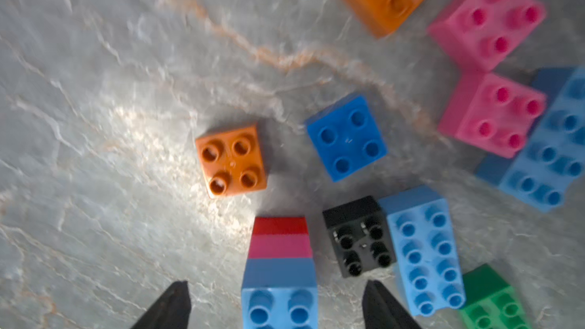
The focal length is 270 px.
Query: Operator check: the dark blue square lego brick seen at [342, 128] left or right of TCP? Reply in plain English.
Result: Measured against the claw, the dark blue square lego brick seen at [342, 128] lies right.
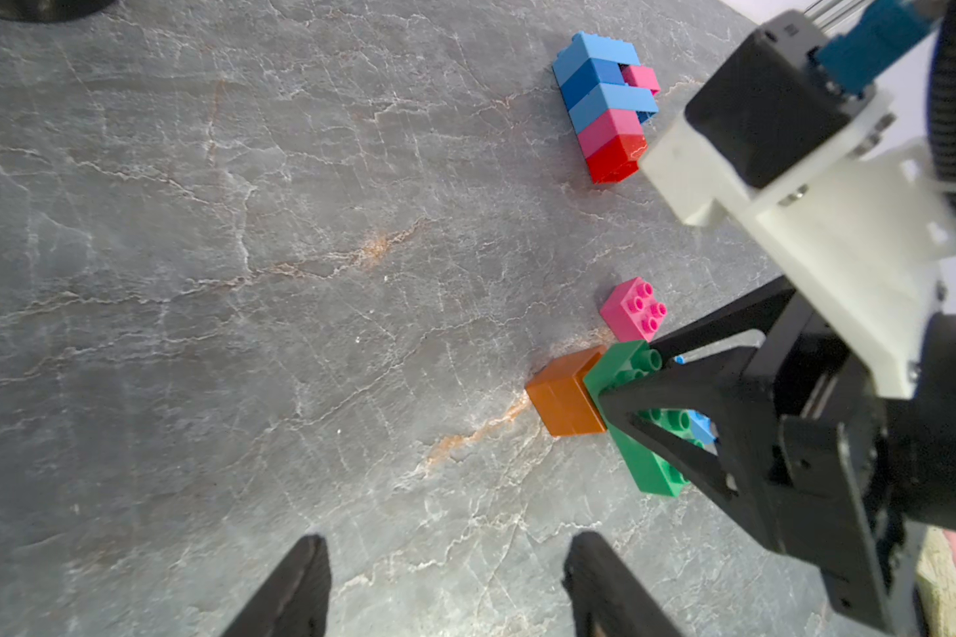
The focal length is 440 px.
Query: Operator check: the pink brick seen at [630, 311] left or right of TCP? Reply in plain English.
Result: Measured against the claw, the pink brick seen at [630, 311] lies right.
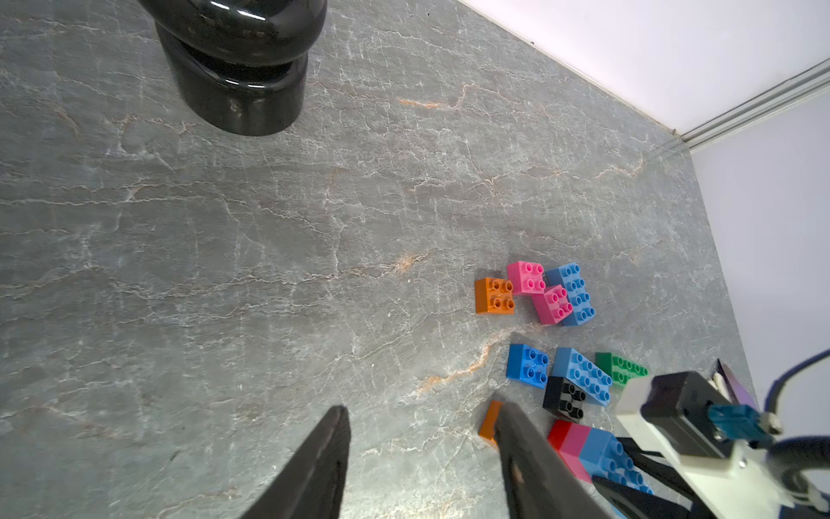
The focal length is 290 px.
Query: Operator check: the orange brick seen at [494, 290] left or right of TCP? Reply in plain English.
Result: Measured against the claw, the orange brick seen at [494, 290] lies right.
